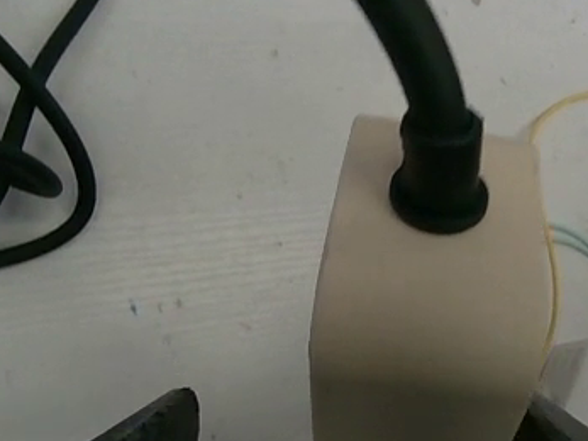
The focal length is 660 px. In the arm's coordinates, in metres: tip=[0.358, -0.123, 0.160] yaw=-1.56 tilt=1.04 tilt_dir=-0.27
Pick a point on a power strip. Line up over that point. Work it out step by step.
Power strip: at (421, 312)
Where the gripper would land: (213, 384)
Gap right in the image ~ -0.019 m, after correcting for the viewing angle (in raw pixels, the point is right of the landing spot)
Gap up in the image ~ 0.012 m
Image right, in the arm's axes = (cos(yaw), sin(yaw)) = (cos(-1.56), sin(-1.56)) = (0.011, -1.000)
Image up, in the arm's axes = (-sin(yaw), cos(yaw)) = (1.000, 0.011)
Move = gap right * image right + gap up * image up = -0.019 * (0.011, -1.000) + 0.012 * (1.000, 0.011) = (0.012, 0.019) m
Goal = tip + move = (0.358, -0.123) + (0.012, 0.019) = (0.370, -0.104) m
Length of the move = sqrt(0.012**2 + 0.019**2) = 0.022 m
Lined up to begin with (within 0.02 m)? 0.022 >= 0.02, so no
